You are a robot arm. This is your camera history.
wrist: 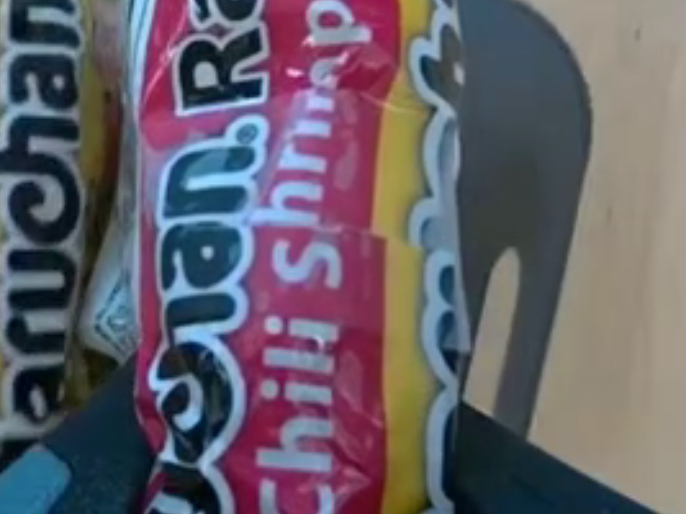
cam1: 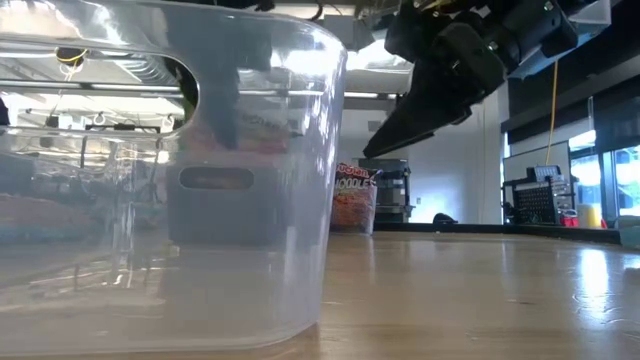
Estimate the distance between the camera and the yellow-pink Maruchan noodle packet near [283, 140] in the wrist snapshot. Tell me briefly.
Maybe 2.9in.
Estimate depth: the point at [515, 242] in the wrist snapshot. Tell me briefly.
9.0in or so.
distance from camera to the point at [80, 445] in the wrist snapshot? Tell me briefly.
2.8in from the camera.
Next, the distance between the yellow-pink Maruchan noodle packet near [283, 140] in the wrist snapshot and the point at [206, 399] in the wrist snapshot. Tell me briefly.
It's about 0.9in.
